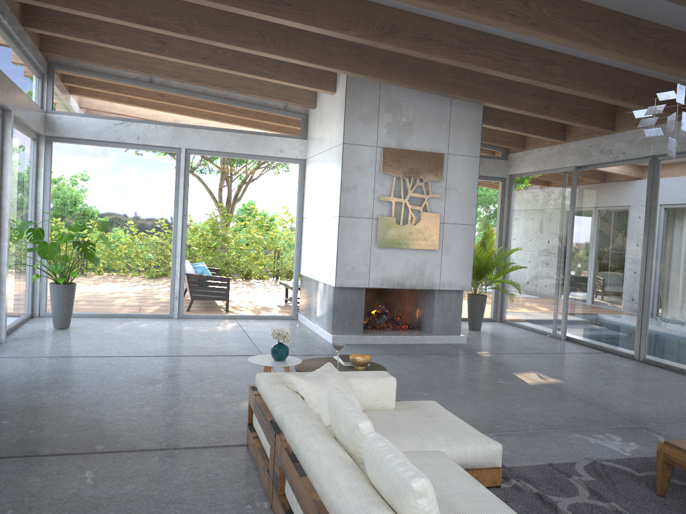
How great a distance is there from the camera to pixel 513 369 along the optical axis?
7023mm

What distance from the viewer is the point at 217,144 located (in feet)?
30.9

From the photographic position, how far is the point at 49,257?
7399 millimetres

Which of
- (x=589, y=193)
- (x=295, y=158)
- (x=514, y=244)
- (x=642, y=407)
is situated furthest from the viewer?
(x=514, y=244)

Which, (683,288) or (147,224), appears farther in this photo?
(147,224)

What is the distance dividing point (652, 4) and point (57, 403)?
612 cm

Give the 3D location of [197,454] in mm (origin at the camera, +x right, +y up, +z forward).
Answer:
(-947, -1288, 3878)

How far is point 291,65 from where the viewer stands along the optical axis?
8.08 metres

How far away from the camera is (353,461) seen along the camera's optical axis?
102 inches

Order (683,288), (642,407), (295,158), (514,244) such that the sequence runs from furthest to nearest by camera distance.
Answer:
(514,244)
(295,158)
(683,288)
(642,407)

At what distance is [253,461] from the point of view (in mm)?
3810

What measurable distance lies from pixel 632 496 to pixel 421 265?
4.93 metres

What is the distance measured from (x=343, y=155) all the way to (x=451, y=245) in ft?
6.57

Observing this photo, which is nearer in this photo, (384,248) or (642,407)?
(642,407)

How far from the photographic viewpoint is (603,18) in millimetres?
5458

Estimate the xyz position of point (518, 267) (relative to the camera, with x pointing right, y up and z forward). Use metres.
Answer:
(2.86, -0.17, 9.65)

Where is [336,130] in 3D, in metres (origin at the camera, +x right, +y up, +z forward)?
(-0.09, 1.75, 8.17)

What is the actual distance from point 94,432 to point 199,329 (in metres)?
4.34

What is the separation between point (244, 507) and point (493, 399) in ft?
10.2

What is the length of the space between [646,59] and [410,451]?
14.8 feet

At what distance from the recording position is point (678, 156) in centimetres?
752

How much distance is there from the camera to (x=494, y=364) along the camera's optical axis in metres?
7.23

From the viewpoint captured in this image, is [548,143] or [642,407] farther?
[548,143]
